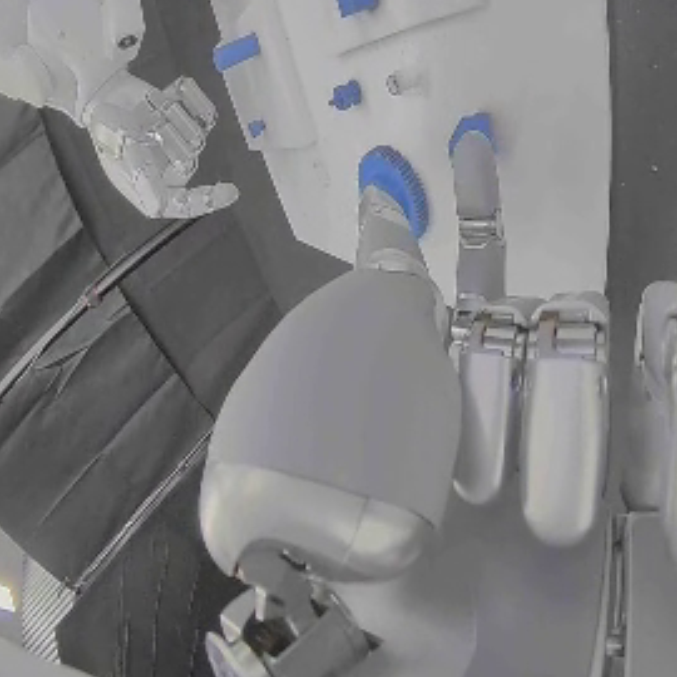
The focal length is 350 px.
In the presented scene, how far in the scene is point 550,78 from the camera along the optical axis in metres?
0.101

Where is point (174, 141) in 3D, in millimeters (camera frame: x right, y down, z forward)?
(-158, -134, 282)

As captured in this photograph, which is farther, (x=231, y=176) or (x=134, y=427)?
(x=134, y=427)

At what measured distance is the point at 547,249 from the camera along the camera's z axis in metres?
0.151

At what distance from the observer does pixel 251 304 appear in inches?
43.50

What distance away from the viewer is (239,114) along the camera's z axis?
361 millimetres

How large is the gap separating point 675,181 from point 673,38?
4.6 centimetres

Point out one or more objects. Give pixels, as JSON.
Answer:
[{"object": "gear", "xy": [392, 184]}]

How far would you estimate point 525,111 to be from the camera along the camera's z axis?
11.9 centimetres

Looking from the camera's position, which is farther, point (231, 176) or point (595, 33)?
point (231, 176)

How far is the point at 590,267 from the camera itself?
5.26 inches

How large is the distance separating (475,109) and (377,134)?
0.283ft

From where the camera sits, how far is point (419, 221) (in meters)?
0.207

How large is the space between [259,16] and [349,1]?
14.2 centimetres

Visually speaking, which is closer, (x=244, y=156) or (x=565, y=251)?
(x=565, y=251)

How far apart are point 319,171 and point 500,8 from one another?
0.228 meters

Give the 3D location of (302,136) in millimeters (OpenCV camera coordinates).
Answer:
(-37, -137, 278)

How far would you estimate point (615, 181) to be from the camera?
0.103m
